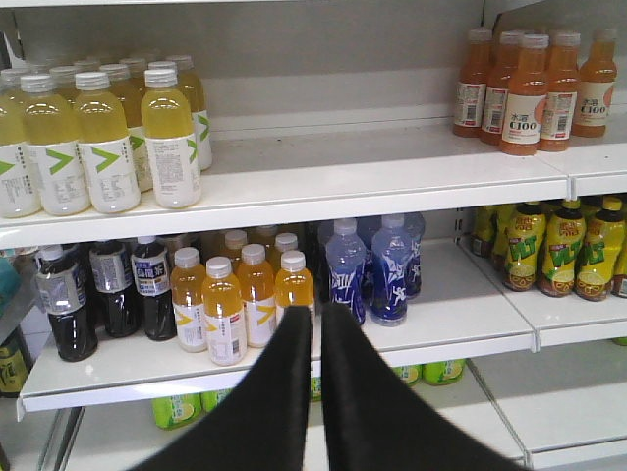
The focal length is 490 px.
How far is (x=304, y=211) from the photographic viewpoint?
65.7cm

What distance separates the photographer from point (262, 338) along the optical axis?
72.7 cm

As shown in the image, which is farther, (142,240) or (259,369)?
(142,240)

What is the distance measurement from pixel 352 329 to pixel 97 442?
3.697 feet

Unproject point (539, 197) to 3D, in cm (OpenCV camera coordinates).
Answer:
(32.7, -5.6, 71.2)

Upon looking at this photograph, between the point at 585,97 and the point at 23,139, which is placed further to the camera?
the point at 585,97

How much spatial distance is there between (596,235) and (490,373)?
0.349 meters

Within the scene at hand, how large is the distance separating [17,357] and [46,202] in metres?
0.556

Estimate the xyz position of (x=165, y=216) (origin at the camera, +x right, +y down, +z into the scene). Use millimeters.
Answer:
(-208, -26, 685)

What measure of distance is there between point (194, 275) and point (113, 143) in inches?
10.33

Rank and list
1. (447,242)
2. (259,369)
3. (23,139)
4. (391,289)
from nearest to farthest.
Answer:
(259,369) < (23,139) < (391,289) < (447,242)

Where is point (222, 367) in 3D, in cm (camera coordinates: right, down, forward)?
(-15.6, 22.5, 84.4)

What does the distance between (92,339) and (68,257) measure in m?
0.170

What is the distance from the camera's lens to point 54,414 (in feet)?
3.586

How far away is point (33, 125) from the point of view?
2.016ft

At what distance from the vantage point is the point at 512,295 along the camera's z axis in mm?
902

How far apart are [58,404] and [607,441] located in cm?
96.9

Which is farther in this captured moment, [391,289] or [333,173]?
[391,289]

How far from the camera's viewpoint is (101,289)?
861 mm

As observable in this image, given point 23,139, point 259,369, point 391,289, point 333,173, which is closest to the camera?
point 259,369

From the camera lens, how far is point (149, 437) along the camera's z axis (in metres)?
1.052

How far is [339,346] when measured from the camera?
0.305 feet

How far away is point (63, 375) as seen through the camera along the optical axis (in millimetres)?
838
